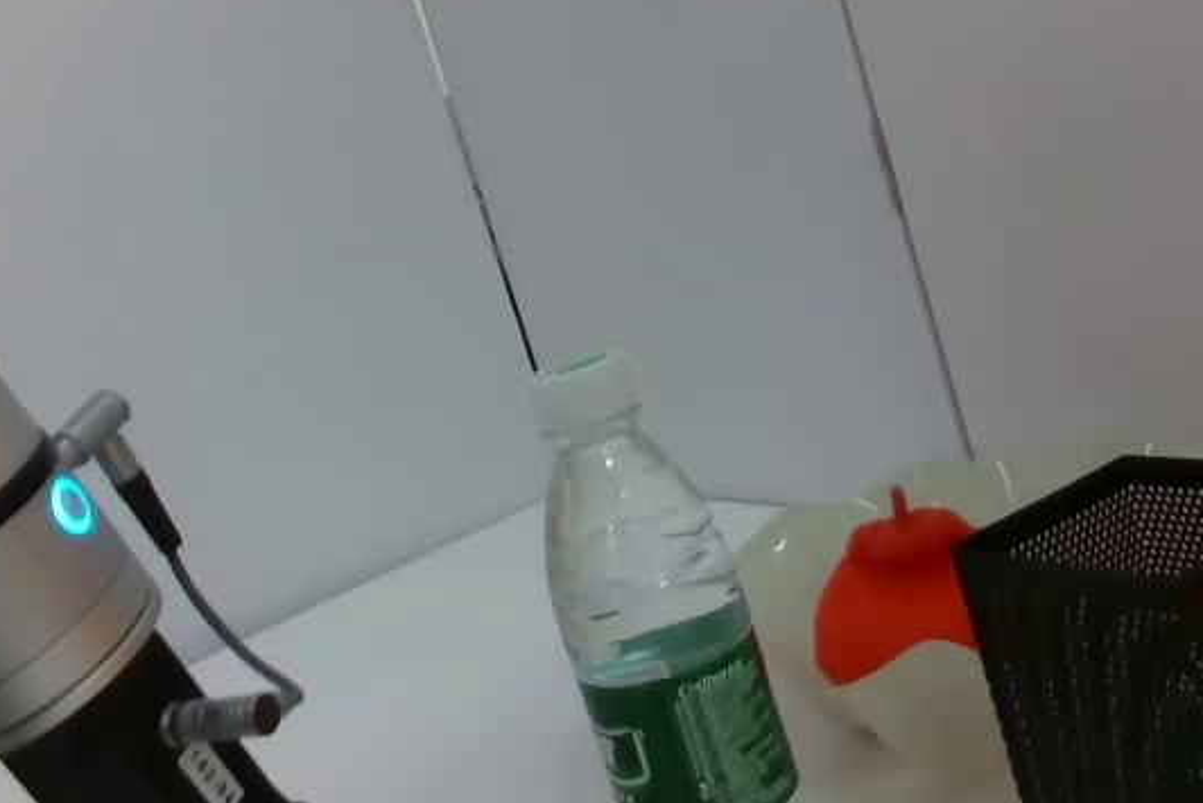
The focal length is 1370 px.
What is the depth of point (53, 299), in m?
0.882
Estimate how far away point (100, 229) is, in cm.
89.5
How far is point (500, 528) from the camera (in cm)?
98.6
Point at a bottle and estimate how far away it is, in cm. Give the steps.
Pixel: (672, 661)
Edge pixels: (569, 657), (744, 603)
Size in the image = √((744 − 569)² + (657 − 603)²) = 183 px
Actual size ≈ 5.7 cm
Depth = focal length × actual size / size in the image = 1370 × 5.7 / 183 = 42.7 cm
